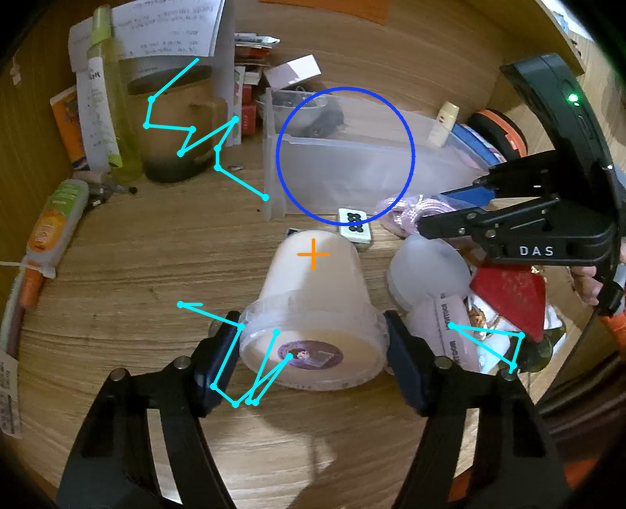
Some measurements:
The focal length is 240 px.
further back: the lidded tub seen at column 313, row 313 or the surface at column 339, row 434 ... the surface at column 339, row 434
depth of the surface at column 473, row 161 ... 23.9 cm
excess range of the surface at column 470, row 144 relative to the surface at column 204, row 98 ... 18.8 cm
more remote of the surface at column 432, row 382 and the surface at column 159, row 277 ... the surface at column 159, row 277
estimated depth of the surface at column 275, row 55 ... 27.8 cm
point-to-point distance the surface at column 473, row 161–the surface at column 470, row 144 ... 17.7 cm
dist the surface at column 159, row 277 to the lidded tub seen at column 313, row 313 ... 12.9 cm
